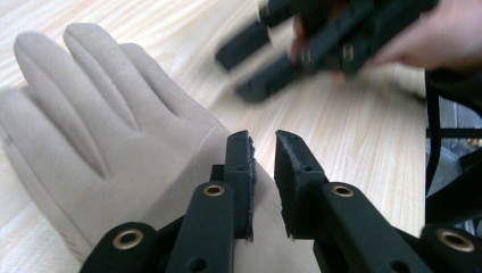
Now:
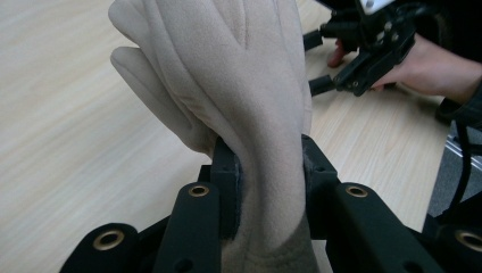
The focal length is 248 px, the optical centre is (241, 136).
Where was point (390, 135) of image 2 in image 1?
[355, 133]
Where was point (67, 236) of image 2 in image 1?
out of view
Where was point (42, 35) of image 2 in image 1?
out of view
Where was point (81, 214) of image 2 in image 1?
out of view
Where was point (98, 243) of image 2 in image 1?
on the gripper
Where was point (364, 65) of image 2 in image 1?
moved
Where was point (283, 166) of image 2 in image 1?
moved
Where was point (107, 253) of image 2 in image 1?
on the gripper
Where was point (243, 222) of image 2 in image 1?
moved
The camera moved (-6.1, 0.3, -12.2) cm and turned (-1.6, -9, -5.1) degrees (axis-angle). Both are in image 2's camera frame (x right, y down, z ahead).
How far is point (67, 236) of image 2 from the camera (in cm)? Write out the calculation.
Same point in image 1: out of view, so can't triangulate
Depth by eye ~ 20.7 cm
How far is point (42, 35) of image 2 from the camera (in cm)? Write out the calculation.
Same point in image 1: out of view, so can't triangulate
Depth by eye ~ 28.9 cm
